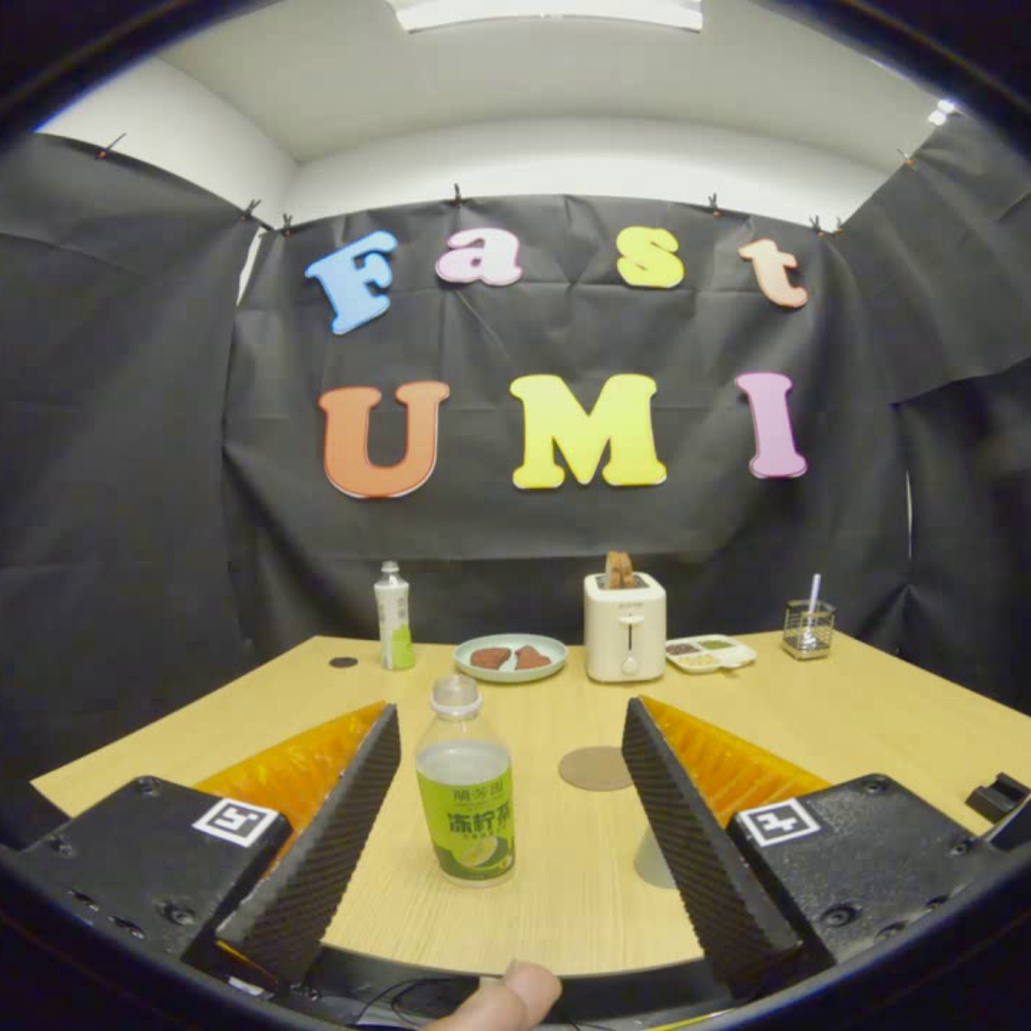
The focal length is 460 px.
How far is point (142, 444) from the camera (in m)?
0.707
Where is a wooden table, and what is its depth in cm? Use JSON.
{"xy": [879, 716], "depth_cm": 40.7}
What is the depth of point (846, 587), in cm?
96.4
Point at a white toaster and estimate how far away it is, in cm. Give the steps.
Location: (623, 626)
Endpoints: (586, 627), (665, 627)
Apparent size = 665 - 586 = 79 px
True size ≈ 12.3 cm
Distance from the camera = focal length · true size / apparent size = 460 · 12.3 / 79 = 71.6 cm
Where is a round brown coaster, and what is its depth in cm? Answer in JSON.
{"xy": [594, 768], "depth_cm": 42.8}
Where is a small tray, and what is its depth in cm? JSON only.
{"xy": [708, 655], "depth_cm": 73.4}
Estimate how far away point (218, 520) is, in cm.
90.0
